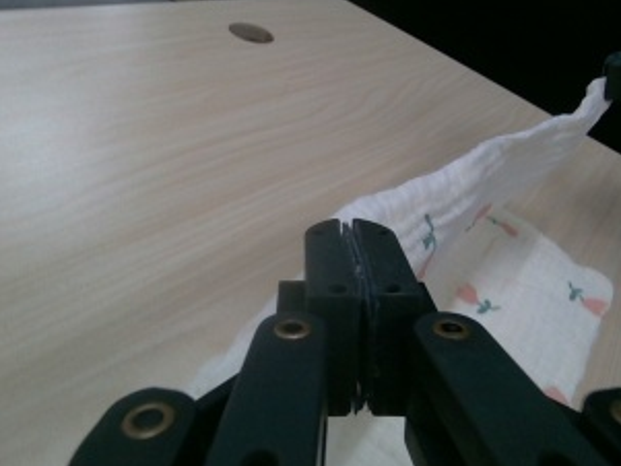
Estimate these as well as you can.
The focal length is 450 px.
Find the distance between the point at column 1, row 308 and the fabric near column 525, row 281. Reply in plain English.

The estimated distance from the fabric near column 525, row 281 to the point at column 1, row 308 is 0.301 m.

Can you tell how far the fabric near column 525, row 281 is from the camera? Reply in plain English.

The distance between the lens and the fabric near column 525, row 281 is 0.304 m.

The point at column 1, row 308 is how far from the camera? Reply in plain English.

The distance from the camera to the point at column 1, row 308 is 0.191 m.

Can you tell if the point at column 580, row 324 is more than 0.1 m away from the camera? Write 1 for yes and 0 for no.

1

I want to know how far the point at column 31, row 250 is from the camera. Reply in plain English.

The z-distance from the camera to the point at column 31, row 250 is 0.215 m.

I'd like the distance from the camera to the point at column 586, row 240. Reply in plain English.

The estimated depth of the point at column 586, row 240 from the camera is 0.363 m.

